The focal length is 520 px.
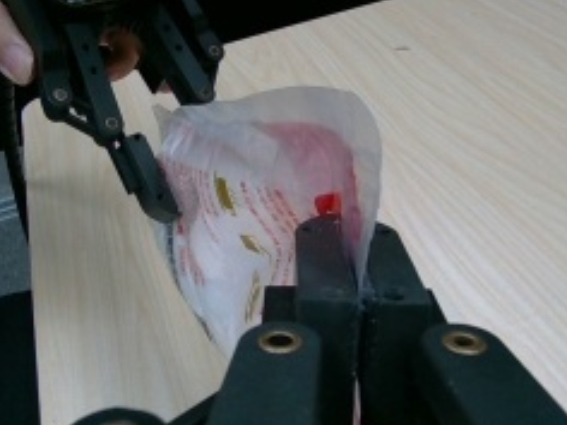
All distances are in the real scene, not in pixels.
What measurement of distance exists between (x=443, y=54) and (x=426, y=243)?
251 mm

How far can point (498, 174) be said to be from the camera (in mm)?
389

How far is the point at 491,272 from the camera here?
328 mm

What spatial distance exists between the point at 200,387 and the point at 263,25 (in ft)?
3.38

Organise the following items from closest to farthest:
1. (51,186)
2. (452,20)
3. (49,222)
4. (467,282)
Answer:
(467,282) < (49,222) < (51,186) < (452,20)

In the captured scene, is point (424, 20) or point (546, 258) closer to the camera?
point (546, 258)

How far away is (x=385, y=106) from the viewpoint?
0.47 meters

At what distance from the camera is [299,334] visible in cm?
7.2

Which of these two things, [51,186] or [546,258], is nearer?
[546,258]

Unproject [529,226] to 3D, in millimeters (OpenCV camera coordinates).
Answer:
(168, 10, 350)

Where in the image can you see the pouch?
(270, 193)

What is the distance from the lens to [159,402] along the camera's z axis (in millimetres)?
291

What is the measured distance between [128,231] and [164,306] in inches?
3.11

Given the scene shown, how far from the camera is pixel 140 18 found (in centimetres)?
24.5

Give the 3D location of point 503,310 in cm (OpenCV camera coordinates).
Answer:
(13.2, 5.9, 30.7)

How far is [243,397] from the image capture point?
6.0cm

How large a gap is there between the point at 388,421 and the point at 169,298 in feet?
0.91

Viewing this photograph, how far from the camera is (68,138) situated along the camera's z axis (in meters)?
0.48
